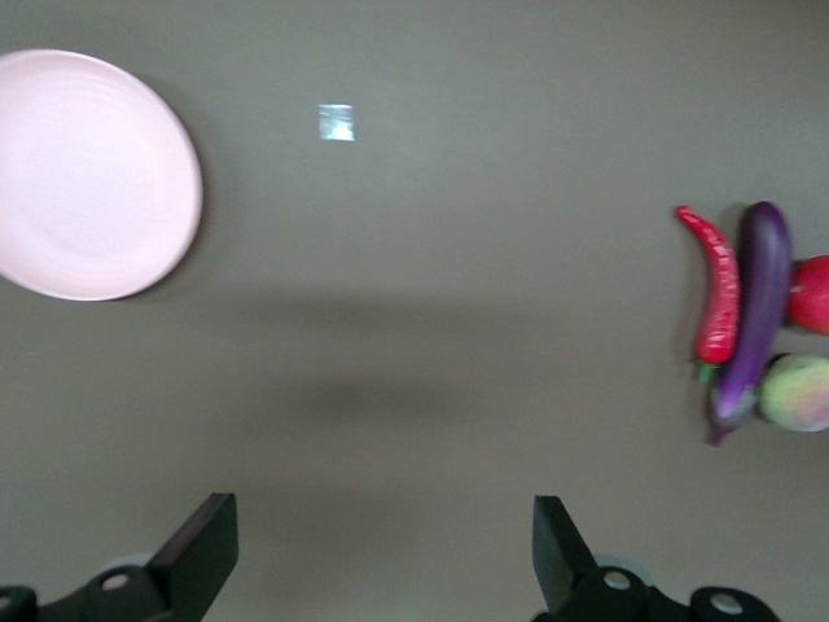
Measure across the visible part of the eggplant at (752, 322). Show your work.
True size ≈ 22.5 cm
Edge pixels: (734, 428), (774, 205)
Size in the image = √((774 - 734)² + (428 - 205)²) = 227 px
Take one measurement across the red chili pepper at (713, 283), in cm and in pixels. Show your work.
True size ≈ 14.3 cm
Edge pixels: (704, 219), (724, 361)
Size in the image = √((724 - 704)² + (361 - 219)²) = 143 px
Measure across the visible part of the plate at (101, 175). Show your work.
True size ≈ 19.5 cm
Edge pixels: (101, 61), (101, 299)
Size in the image = 299 - 61 = 238 px
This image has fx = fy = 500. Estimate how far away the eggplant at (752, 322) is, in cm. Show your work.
Depth = focal length × true size / size in the image = 500 × 22.5 / 227 = 49.6 cm
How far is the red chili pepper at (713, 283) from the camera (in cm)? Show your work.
Depth = focal length × true size / size in the image = 500 × 14.3 / 143 = 50.0 cm
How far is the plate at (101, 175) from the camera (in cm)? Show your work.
Depth = focal length × true size / size in the image = 500 × 19.5 / 238 = 41.0 cm
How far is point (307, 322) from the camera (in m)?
0.476
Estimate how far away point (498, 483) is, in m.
0.527
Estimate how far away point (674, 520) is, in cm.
55.4
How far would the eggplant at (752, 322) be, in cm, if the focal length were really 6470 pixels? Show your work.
Depth = focal length × true size / size in the image = 6470 × 22.5 / 227 = 641.3 cm
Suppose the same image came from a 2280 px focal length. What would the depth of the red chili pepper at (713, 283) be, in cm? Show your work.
Depth = focal length × true size / size in the image = 2280 × 14.3 / 143 = 228.0 cm
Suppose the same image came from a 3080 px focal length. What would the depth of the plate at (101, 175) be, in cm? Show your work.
Depth = focal length × true size / size in the image = 3080 × 19.5 / 238 = 252.4 cm
